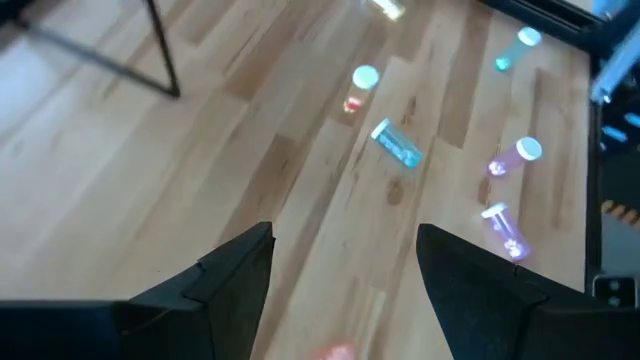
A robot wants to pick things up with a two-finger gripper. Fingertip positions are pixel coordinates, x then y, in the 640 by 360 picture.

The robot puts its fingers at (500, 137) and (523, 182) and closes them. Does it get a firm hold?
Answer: Yes

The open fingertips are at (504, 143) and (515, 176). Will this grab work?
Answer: Yes

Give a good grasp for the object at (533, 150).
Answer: [[499, 143], [524, 175]]

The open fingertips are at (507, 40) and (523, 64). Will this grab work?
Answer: Yes

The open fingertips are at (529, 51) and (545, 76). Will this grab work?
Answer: No

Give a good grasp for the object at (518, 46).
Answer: [[502, 40], [527, 62]]

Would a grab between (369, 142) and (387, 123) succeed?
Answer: Yes

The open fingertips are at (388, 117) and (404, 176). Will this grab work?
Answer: No

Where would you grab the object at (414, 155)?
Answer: [[370, 126], [423, 166]]

